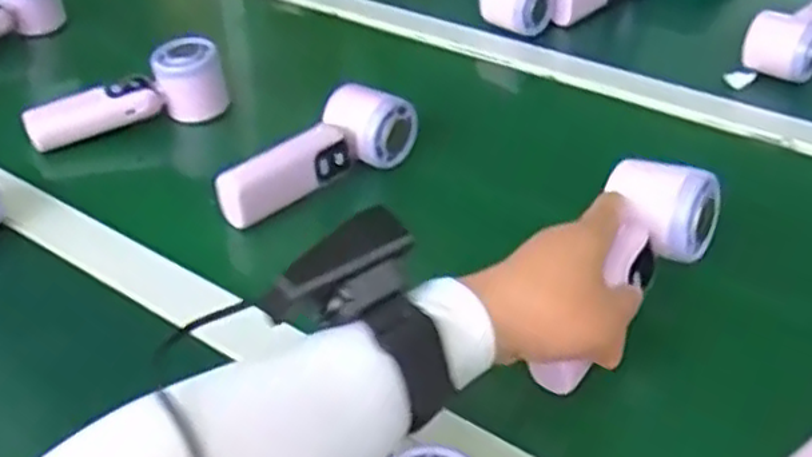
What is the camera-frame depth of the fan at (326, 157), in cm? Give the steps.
Edge pixels: (214, 190), (415, 108)
Physical size across the line of sight ≈ 16.5 cm
Size in pixels = √((415 − 214)² + (190 − 108)²) = 217 px
Focal length ≈ 840 px
Depth = focal length × physical size ÷ size in pixels = 840 × 16.5 ÷ 217 = 63.9 cm
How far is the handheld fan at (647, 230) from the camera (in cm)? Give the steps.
Edge pixels: (667, 163), (566, 395)
Physical size across the line of sight ≈ 14.7 cm
Size in pixels = √((667 − 566)² + (395 − 163)²) = 253 px
Depth = focal length × physical size ÷ size in pixels = 840 × 14.7 ÷ 253 = 48.8 cm
